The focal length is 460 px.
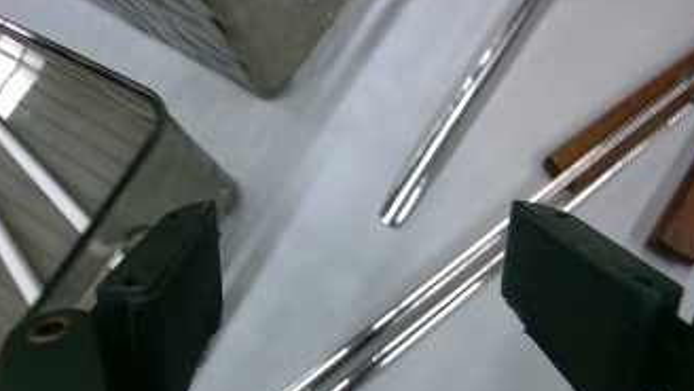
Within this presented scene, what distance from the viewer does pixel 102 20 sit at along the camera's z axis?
23.0 cm

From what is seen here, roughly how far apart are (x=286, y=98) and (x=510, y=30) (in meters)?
0.103

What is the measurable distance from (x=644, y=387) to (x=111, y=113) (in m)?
0.222

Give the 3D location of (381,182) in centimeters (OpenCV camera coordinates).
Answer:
(1.4, -0.5, 19.3)

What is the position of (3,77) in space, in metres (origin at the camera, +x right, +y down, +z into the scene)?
(-0.175, -0.060, 0.224)

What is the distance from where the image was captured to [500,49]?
0.203 metres

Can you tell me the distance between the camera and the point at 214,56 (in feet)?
0.622

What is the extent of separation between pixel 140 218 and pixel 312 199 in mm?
75

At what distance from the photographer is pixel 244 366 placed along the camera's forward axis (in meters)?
0.178

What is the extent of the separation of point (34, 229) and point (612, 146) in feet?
0.805

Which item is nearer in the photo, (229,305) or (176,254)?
(176,254)

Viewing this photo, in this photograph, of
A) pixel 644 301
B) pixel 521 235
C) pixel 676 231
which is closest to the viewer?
pixel 644 301

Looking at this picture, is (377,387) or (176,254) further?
(377,387)

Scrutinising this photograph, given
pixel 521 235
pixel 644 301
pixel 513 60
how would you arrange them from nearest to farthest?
pixel 644 301, pixel 521 235, pixel 513 60

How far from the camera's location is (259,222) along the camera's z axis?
19.4 centimetres

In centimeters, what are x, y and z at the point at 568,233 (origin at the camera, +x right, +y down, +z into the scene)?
(4.0, 0.7, 8.5)

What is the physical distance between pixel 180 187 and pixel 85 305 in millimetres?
47

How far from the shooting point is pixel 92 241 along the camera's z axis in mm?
120

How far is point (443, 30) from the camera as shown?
0.685 feet

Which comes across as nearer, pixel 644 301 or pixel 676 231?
pixel 644 301

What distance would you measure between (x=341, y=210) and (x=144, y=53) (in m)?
0.127

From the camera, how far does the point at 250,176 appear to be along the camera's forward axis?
0.200 m

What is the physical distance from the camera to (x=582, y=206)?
0.182 m
